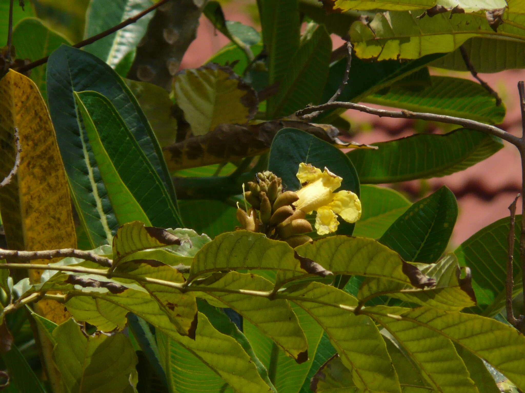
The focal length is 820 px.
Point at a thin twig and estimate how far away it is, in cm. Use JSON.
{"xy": [415, 117], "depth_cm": 58.5}
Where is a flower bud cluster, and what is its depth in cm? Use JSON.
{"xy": [274, 211], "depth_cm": 59.1}
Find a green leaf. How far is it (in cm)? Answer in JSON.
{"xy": [77, 143], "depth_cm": 63.2}
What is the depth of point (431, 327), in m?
0.491
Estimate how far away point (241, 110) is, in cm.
80.2
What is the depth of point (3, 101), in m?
0.594
